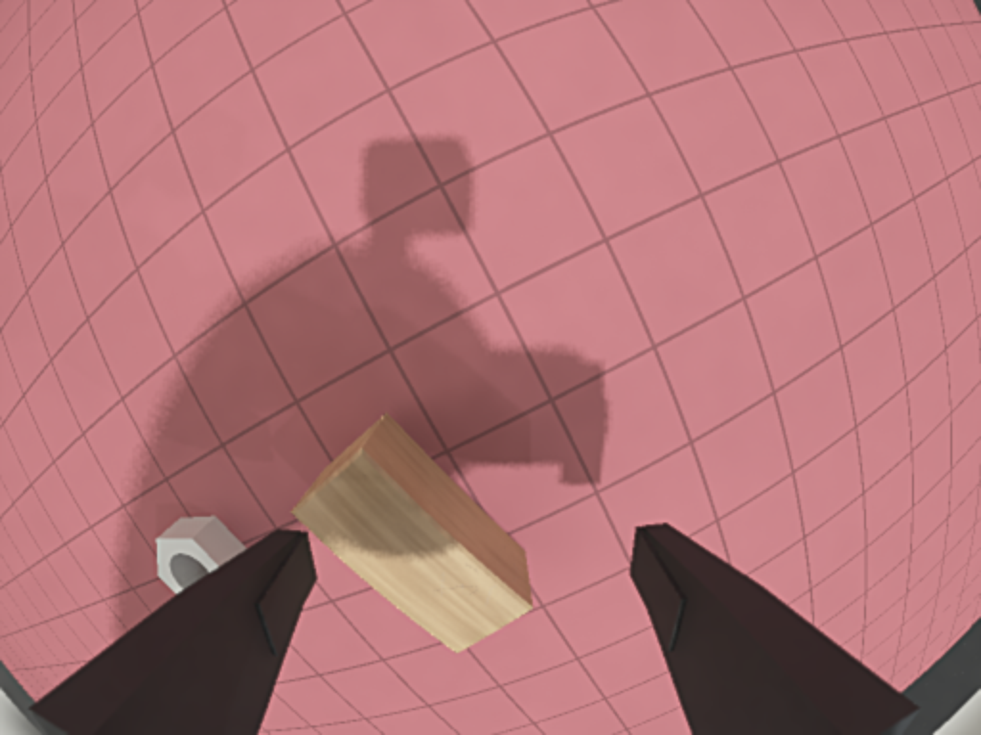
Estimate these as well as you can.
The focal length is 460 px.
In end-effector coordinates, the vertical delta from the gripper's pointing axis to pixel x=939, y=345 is 0.05 metres up.
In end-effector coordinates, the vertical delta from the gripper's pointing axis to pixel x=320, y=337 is 0.05 metres up.
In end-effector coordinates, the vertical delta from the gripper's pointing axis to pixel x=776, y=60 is 0.17 metres up.
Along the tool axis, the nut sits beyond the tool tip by 0.03 metres.
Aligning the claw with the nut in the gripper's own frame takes 0.11 metres to the left and 0.02 metres down.
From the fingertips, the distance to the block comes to 0.02 metres.
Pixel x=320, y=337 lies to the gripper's left.
